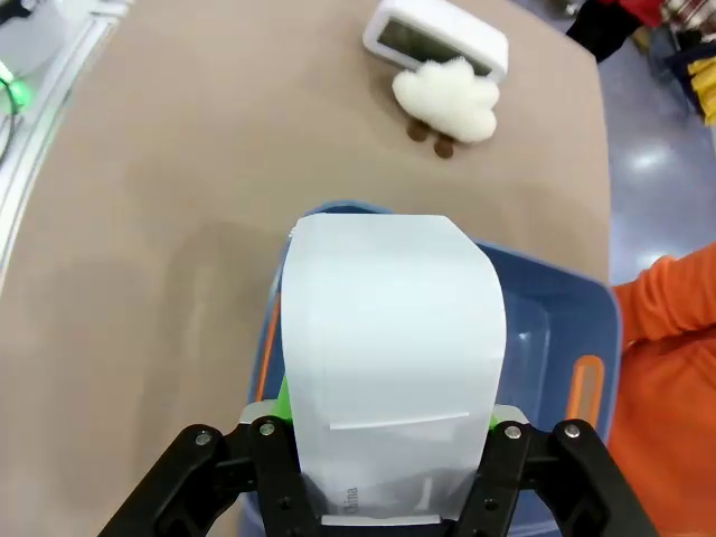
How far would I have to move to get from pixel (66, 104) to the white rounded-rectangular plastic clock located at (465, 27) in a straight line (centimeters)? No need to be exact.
37
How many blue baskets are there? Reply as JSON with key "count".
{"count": 1}
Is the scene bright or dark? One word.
Bright
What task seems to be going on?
moving a white packet with a gripper
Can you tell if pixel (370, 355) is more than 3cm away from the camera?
Yes
